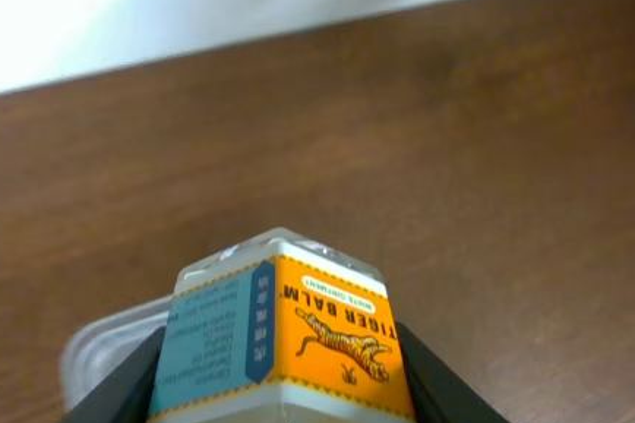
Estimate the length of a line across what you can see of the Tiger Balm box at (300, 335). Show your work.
Real size: about 3.9 cm
Edges: (166, 335), (395, 335)
Size in the image = 395 - 166 = 229 px
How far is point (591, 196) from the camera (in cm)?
41.7
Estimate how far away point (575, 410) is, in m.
0.341
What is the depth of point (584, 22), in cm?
50.9
